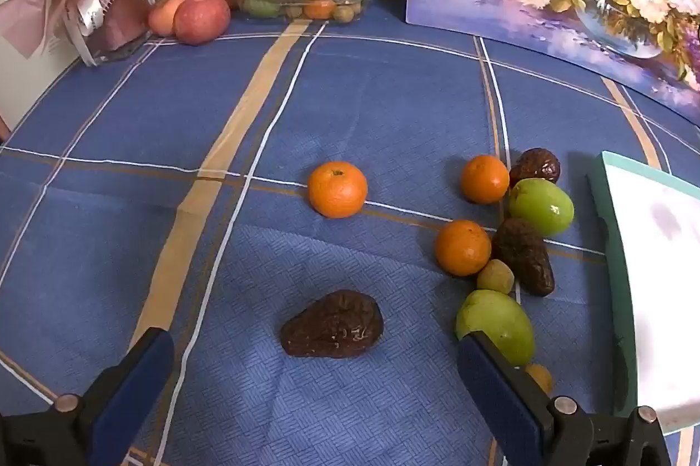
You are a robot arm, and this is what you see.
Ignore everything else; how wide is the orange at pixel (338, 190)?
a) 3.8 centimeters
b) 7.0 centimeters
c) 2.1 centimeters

a

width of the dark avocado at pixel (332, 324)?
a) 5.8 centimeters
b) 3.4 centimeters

b

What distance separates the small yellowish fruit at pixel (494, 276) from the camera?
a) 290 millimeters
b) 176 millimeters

b

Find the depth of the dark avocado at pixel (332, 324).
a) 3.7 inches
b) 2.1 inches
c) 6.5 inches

c

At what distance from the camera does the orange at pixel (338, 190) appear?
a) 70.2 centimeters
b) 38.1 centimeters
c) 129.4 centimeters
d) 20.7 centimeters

d

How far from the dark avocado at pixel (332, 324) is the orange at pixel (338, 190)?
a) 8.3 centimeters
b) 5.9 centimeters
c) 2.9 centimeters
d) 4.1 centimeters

a

